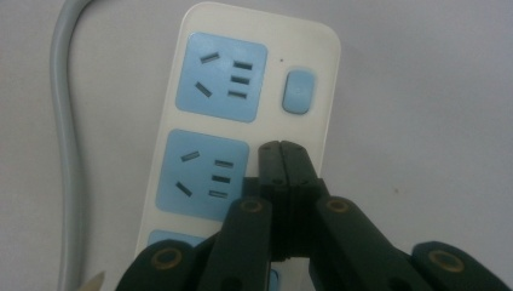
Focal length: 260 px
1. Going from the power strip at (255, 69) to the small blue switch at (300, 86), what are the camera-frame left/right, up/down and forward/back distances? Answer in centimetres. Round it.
right: 2 cm, then down: 1 cm, then back: 0 cm
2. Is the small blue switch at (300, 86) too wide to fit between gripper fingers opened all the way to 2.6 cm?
no
